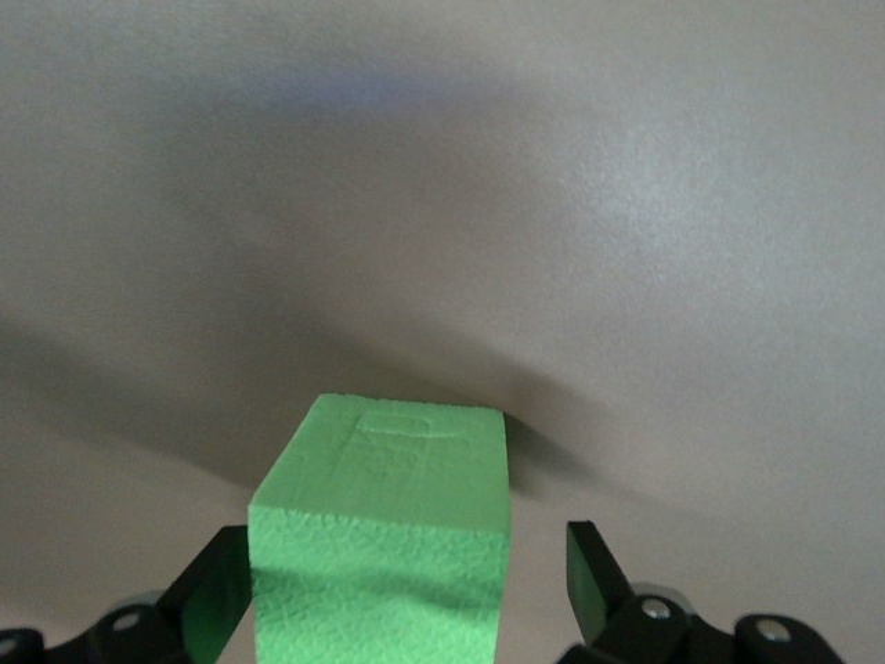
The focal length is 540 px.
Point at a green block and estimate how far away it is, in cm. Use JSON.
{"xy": [379, 515], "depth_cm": 11.9}
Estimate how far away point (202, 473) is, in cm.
18.6
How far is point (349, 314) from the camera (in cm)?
16.4
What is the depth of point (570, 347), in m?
0.16
